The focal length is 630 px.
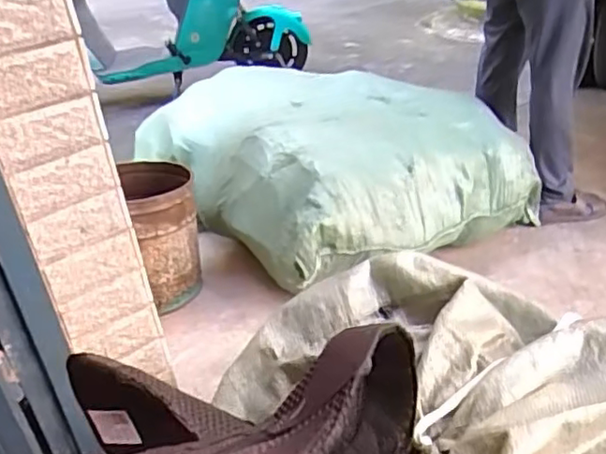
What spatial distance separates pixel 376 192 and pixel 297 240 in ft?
0.730

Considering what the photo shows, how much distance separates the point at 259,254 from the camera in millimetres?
1531

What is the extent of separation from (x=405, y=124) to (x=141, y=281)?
949 mm

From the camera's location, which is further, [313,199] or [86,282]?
[313,199]

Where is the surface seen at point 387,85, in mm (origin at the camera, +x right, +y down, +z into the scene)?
(254, -425, 1913)

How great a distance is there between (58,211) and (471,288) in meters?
0.569

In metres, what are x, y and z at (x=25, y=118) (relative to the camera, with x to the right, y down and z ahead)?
(-0.319, -0.125, 0.742)

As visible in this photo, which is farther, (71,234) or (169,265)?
(169,265)

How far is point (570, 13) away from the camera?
163.0cm

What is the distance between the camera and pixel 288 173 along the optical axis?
147.7cm

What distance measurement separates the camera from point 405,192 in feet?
4.981

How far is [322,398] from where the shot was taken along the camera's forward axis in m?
0.277

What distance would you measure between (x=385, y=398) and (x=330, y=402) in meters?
0.076

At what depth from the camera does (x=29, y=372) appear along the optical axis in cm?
84.5

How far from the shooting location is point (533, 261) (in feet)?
5.582

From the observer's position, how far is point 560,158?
1807mm

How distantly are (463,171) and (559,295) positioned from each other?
40.2 centimetres

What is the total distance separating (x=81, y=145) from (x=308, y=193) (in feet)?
2.215

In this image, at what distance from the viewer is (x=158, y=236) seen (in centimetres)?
147.8

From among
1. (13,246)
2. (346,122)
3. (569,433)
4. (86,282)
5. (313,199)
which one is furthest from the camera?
(346,122)

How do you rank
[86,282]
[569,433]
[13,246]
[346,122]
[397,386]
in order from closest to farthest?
[397,386] → [569,433] → [13,246] → [86,282] → [346,122]

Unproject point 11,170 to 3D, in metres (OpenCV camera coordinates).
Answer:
(-0.341, -0.066, 0.754)

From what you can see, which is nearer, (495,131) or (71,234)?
(71,234)
